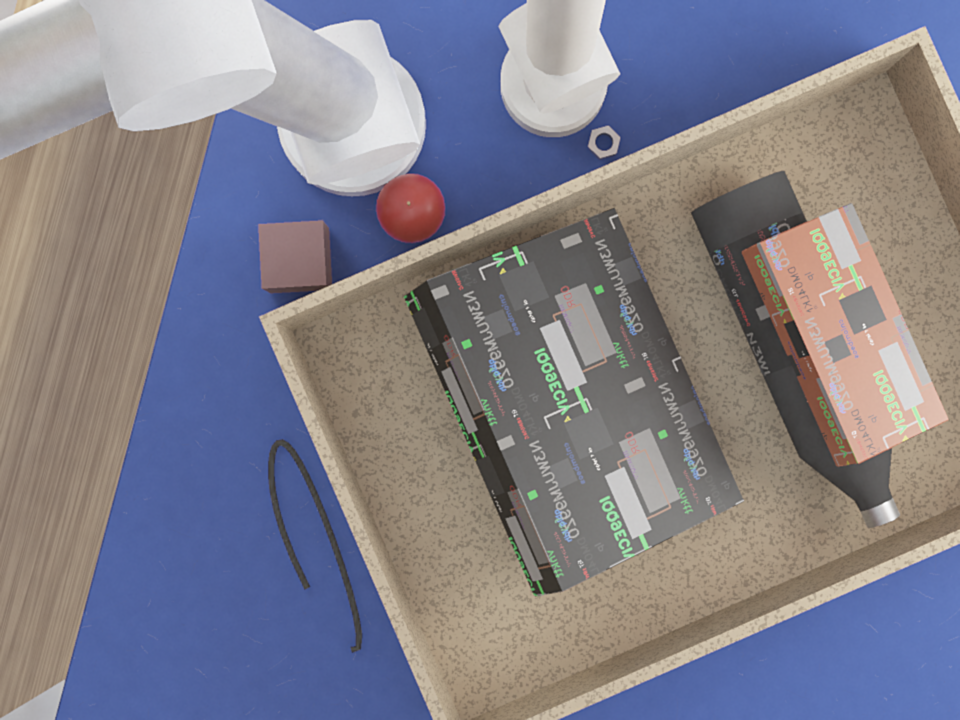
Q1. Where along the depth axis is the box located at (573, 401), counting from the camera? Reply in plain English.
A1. The box located at (573, 401) appears at a camera distance of 4.6 feet.

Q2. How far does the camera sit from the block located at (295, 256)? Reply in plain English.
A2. Seen from the camera, the block located at (295, 256) lies at a depth of 4.8 feet.

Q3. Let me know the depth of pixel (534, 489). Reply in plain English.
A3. The distance from the camera to pixel (534, 489) is 4.5 feet.

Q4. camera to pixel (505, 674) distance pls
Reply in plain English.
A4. The scene depth at pixel (505, 674) is 4.9 feet.

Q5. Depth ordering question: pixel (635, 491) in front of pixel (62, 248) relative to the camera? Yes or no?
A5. Yes

